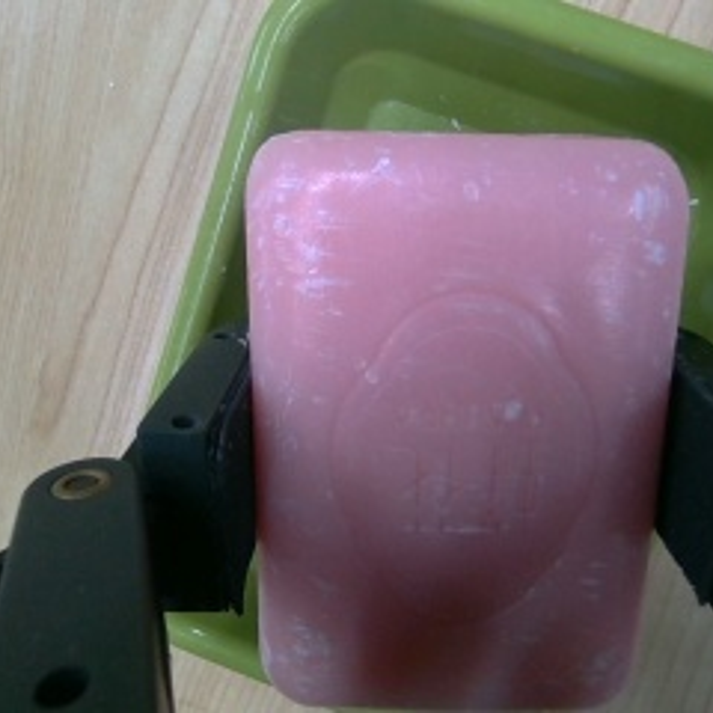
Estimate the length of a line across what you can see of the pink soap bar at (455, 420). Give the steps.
Physical size ~ 5.0 cm
Endpoints: (258, 417), (662, 425)
Size in pixels = sqrt((662 - 258)**2 + (425 - 417)**2) = 404 px
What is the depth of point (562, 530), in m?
0.08
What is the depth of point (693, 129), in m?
0.10
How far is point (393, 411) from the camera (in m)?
0.07
